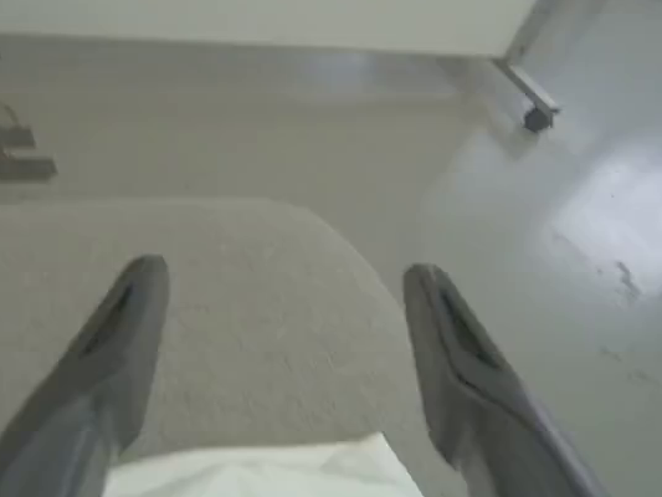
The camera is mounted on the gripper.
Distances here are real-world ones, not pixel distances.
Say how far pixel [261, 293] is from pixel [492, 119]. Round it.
108 cm

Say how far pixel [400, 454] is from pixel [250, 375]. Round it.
9 cm

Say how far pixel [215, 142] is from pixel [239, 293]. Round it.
67 cm

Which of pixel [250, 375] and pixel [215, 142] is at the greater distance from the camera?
pixel [215, 142]

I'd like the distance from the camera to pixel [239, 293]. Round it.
36 cm

